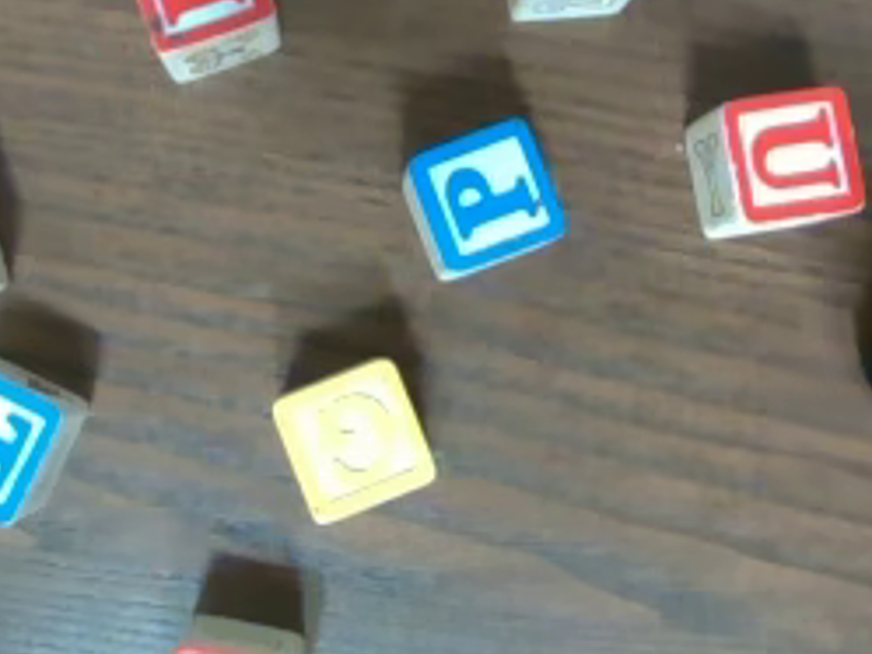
**Please work out how wide the yellow cube is.
(A) 0.015 meters (B) 0.007 meters (C) 0.030 meters**
(C) 0.030 meters

